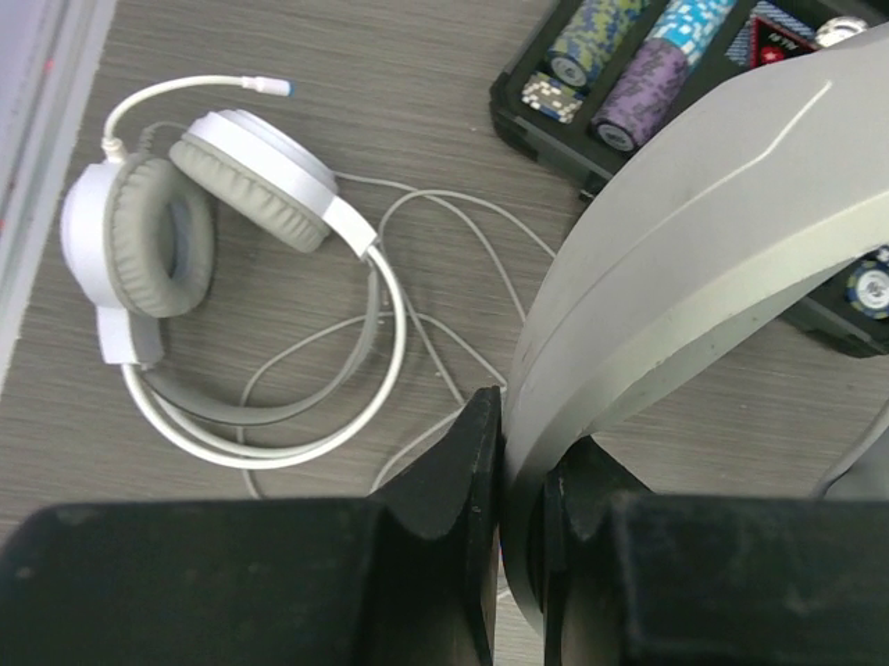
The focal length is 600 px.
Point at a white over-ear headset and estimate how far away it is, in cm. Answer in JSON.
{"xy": [136, 211], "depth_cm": 33.1}
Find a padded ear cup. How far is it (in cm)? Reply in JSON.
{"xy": [271, 208], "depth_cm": 35.0}
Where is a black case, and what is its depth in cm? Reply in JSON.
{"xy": [563, 146], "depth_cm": 40.3}
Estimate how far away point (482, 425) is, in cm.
10.8
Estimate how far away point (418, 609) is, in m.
0.05
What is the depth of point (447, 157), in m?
0.45
